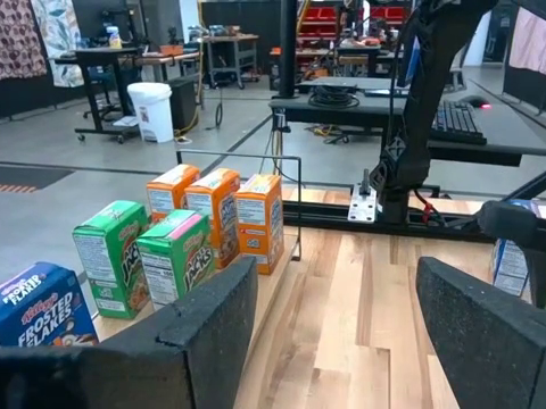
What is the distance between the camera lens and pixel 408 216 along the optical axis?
2.259 ft

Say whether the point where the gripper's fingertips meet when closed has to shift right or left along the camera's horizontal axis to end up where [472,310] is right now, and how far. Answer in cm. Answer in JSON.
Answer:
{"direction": "right", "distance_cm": 2.2}

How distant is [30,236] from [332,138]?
2.940m

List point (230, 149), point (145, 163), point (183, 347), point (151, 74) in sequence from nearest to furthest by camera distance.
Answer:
point (183, 347)
point (145, 163)
point (230, 149)
point (151, 74)

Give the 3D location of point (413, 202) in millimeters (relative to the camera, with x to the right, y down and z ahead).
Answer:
(304, -4, 773)

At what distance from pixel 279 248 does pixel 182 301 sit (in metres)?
0.461

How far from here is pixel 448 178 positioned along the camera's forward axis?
297.2 cm

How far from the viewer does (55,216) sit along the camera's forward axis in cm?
275.6

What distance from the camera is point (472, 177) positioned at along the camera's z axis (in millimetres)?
2956

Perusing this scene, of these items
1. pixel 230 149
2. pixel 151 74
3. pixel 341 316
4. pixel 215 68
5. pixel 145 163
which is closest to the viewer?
pixel 341 316

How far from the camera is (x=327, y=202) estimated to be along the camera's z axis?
772 mm

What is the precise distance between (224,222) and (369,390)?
278 mm

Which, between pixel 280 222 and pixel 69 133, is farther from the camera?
pixel 69 133

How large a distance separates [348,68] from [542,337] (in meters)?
4.758

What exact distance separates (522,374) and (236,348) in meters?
0.057

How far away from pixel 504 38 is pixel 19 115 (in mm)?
7140

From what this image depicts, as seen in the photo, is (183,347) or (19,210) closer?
(183,347)

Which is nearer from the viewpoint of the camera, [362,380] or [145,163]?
[362,380]

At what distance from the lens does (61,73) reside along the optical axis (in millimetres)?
5530

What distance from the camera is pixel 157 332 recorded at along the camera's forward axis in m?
0.064

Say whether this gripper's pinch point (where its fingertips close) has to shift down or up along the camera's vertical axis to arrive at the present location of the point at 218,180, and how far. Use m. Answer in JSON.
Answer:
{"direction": "up", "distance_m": 0.053}

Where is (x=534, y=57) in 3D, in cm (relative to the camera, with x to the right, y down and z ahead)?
(361.4, -204.5, 478.1)

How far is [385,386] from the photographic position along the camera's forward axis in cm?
39.1

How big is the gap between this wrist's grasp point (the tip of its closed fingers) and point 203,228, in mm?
328

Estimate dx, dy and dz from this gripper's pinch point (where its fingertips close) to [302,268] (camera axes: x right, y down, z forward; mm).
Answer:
(29, 85, 492)

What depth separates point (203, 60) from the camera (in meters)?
5.254

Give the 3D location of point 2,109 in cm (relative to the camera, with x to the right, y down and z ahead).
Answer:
(-350.8, -123.7, 509.1)
